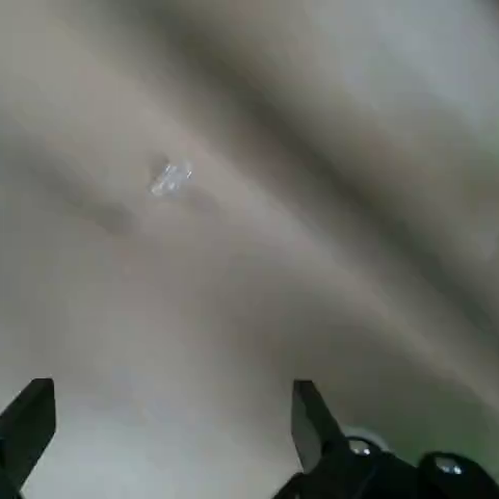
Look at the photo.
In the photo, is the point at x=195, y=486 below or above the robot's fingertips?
Below.

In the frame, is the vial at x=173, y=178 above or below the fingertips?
Above.

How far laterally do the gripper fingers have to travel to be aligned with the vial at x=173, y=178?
2.8 cm left.

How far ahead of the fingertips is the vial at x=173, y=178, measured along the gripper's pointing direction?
Approximately 36.5 cm.

